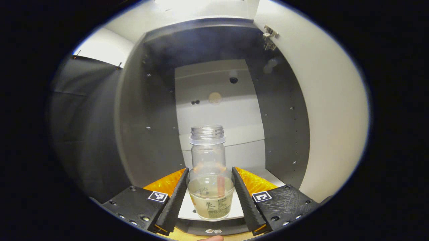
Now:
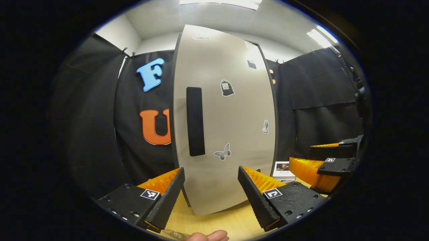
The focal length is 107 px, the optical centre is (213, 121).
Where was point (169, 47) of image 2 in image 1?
hidden
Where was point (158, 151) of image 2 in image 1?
hidden
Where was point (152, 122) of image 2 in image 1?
hidden
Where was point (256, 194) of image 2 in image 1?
on the gripper
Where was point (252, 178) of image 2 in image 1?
on the gripper
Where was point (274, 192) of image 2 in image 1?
on the gripper
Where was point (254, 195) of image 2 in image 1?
on the gripper
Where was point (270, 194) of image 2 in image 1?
on the gripper
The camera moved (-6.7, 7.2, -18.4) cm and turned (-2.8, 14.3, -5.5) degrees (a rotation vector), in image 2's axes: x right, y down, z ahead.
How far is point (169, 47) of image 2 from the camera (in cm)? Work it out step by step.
Match in image 1: hidden, so can't triangulate
Estimated depth ≈ 73.5 cm
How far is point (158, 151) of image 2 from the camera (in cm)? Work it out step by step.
Match in image 1: hidden, so can't triangulate
Estimated depth ≈ 64.9 cm
